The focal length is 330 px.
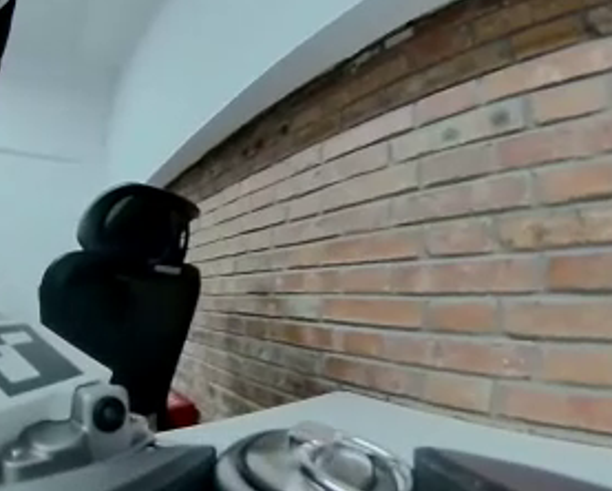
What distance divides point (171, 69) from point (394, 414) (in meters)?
1.522

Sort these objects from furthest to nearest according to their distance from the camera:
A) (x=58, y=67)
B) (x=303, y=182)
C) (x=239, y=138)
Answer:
(x=58, y=67), (x=239, y=138), (x=303, y=182)

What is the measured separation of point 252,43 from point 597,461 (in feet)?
3.387

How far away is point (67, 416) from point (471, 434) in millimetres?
466

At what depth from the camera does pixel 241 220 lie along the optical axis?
3.304 feet

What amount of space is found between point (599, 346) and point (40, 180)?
3.066 meters

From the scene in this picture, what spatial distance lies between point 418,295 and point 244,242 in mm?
587

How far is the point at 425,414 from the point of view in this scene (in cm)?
47.4

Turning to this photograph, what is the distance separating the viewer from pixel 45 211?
2.174 meters

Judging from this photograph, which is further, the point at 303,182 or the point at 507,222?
the point at 303,182

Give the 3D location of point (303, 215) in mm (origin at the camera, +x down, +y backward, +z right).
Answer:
(-71, -788, -5)

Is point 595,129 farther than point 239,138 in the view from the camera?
No

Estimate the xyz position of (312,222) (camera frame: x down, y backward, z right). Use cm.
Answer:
(-5.3, -75.9, 1.5)

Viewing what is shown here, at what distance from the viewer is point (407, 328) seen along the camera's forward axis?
21.29 inches

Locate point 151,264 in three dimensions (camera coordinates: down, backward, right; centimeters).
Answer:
(3.7, -70.9, -34.6)

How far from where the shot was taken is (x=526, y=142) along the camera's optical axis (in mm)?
430

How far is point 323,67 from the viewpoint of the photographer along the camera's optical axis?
0.710 metres

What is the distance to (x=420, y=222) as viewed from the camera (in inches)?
21.70

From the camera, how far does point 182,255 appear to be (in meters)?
0.772

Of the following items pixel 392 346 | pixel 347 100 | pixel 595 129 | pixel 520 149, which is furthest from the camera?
pixel 347 100

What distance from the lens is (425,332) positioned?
1.685 ft

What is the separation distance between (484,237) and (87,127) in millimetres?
2885

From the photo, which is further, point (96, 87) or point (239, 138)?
point (96, 87)
